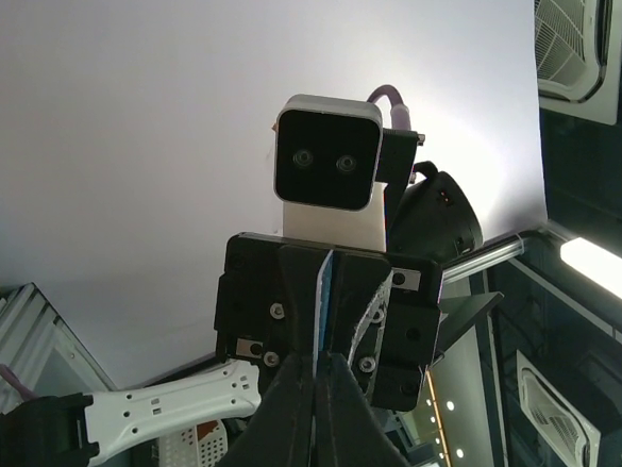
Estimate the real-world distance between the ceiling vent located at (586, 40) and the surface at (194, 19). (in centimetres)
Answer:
213.4 centimetres or so.
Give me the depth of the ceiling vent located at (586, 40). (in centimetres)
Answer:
195.7 centimetres.
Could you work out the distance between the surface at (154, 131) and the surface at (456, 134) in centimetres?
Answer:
Approximately 49.5 centimetres.
